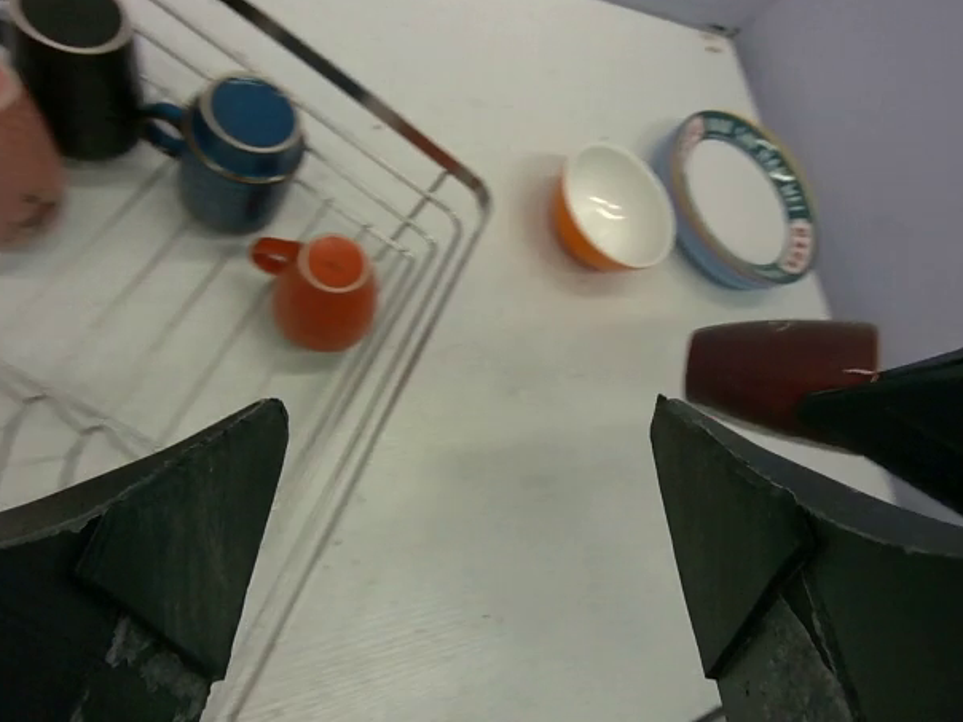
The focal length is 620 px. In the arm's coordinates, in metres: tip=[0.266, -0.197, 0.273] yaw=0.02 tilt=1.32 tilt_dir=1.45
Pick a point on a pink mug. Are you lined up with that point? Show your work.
Pink mug: pixel (18, 156)
Going straight down, the gripper lands at: (249, 554)
Gap right in the picture ~ -0.142 m
Gap up in the picture ~ 0.151 m
Picture right, in the arm's axes = (cos(yaw), sin(yaw)) = (cos(0.02), sin(0.02)) = (1.000, 0.020)
Picture up, in the arm's axes = (-sin(yaw), cos(yaw)) = (-0.020, 1.000)
Move = gap right * picture right + gap up * picture up = -0.142 * (1.000, 0.020) + 0.151 * (-0.020, 1.000) = (-0.145, 0.148) m
Goal = tip + move = (0.266, -0.197) + (-0.145, 0.148) = (0.121, -0.049) m
Distance to move = sqrt((-0.145)**2 + 0.148**2) = 0.207 m
Lined up (within 0.02 m)? 0.207 >= 0.02, so no
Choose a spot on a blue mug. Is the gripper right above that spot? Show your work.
Blue mug: pixel (238, 141)
Going straight down, the gripper lands at: (249, 554)
Gap right in the picture ~ -0.057 m
Gap up in the picture ~ 0.184 m
Picture right, in the arm's axes = (cos(yaw), sin(yaw)) = (cos(0.02), sin(0.02)) = (1.000, 0.020)
Picture up, in the arm's axes = (-sin(yaw), cos(yaw)) = (-0.020, 1.000)
Move = gap right * picture right + gap up * picture up = -0.057 * (1.000, 0.020) + 0.184 * (-0.020, 1.000) = (-0.061, 0.183) m
Goal = tip + move = (0.266, -0.197) + (-0.061, 0.183) = (0.205, -0.014) m
Distance to move = sqrt((-0.061)**2 + 0.183**2) = 0.193 m
Lined up (within 0.02 m)? 0.193 >= 0.02, so no
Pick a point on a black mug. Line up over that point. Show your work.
Black mug: pixel (67, 29)
Going straight down, the gripper lands at: (249, 554)
Gap right in the picture ~ -0.139 m
Gap up in the picture ~ 0.214 m
Picture right, in the arm's axes = (cos(yaw), sin(yaw)) = (cos(0.02), sin(0.02)) = (1.000, 0.020)
Picture up, in the arm's axes = (-sin(yaw), cos(yaw)) = (-0.020, 1.000)
Move = gap right * picture right + gap up * picture up = -0.139 * (1.000, 0.020) + 0.214 * (-0.020, 1.000) = (-0.143, 0.211) m
Goal = tip + move = (0.266, -0.197) + (-0.143, 0.211) = (0.123, 0.014) m
Distance to move = sqrt((-0.143)**2 + 0.211**2) = 0.255 m
Lined up already (within 0.02 m)? 0.255 >= 0.02, so no
